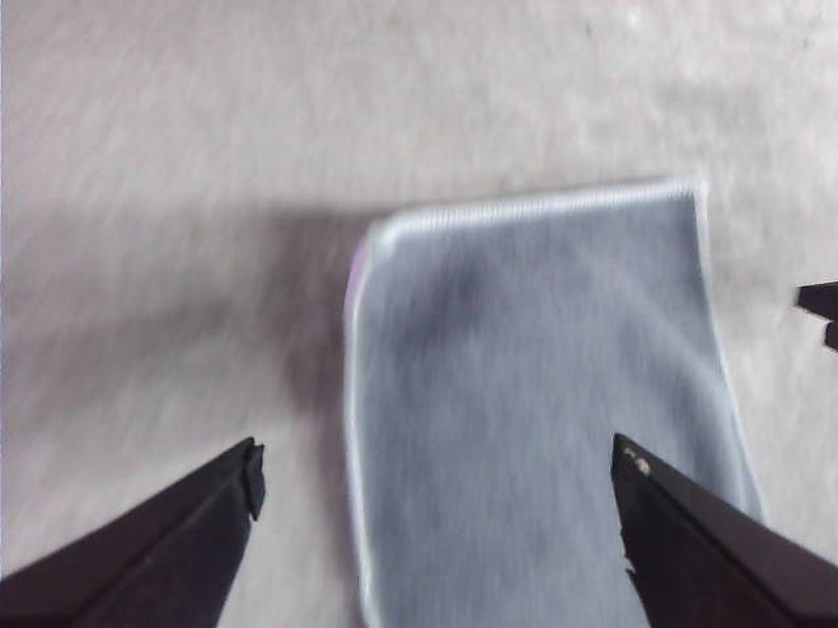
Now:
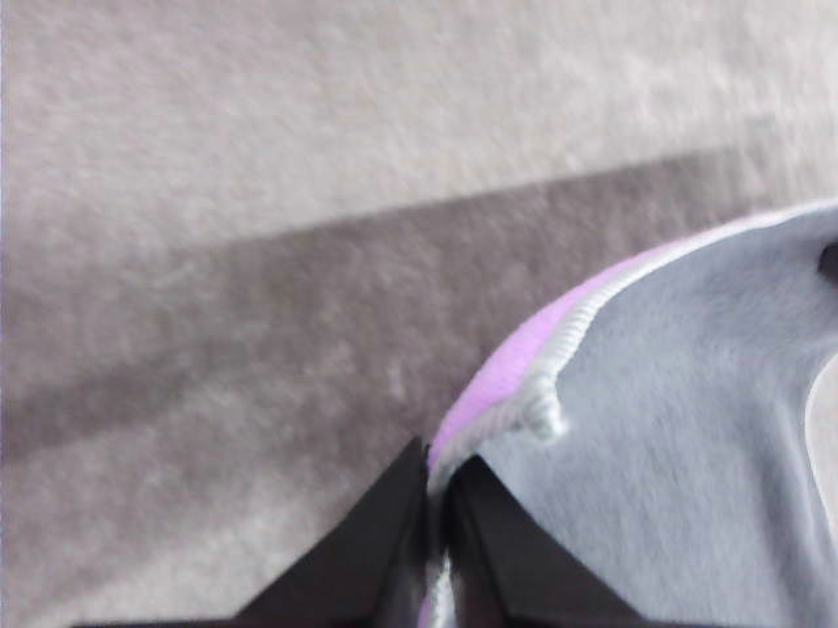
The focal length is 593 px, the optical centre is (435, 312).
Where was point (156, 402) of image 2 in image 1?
[175, 343]
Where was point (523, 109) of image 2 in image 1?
[474, 136]
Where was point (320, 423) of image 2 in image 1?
[299, 370]
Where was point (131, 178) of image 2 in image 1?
[163, 180]
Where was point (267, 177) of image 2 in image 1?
[264, 183]
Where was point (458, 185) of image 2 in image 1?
[417, 193]
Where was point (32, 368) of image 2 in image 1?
[87, 312]
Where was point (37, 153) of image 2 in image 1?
[96, 161]
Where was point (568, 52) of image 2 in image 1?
[514, 92]
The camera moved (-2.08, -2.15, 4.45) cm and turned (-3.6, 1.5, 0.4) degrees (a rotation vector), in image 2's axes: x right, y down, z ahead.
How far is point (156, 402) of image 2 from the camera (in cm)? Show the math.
In image 1: (175, 343)
Lens distortion: small
Corrected for the turn = (175, 343) rotated by (3.6, -1.5, -0.4) degrees = (157, 308)
Parallax in y = 308 - 402 = -94 px
Pixels from centre = 308 - 312 = -4 px
Depth = (focal length * move down - pixels from centre * move ahead) / parallax = (593 * (-2.15) - (-4) * 4.45) / (-94) = (-1274.95 - (-17.8)) / (-94) = -1257.15 / (-94) = 13.4 cm
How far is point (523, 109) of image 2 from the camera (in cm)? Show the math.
In image 1: (474, 136)
Lens distortion: small
Corrected for the turn = (474, 136) rotated by (3.6, -1.5, -0.4) degrees = (458, 95)
Parallax in x = 458 - 523 = -65 px
Pixels from centre = 458 - 435 = 23 px
Depth = (focal length * move right - pixels from centre * move ahead) / parallax = (593 * (-2.08) - 23 * 4.45) / (-65) = (-1233.44 - 102.35) / (-65) = -1335.79 / (-65) = 20.6 cm
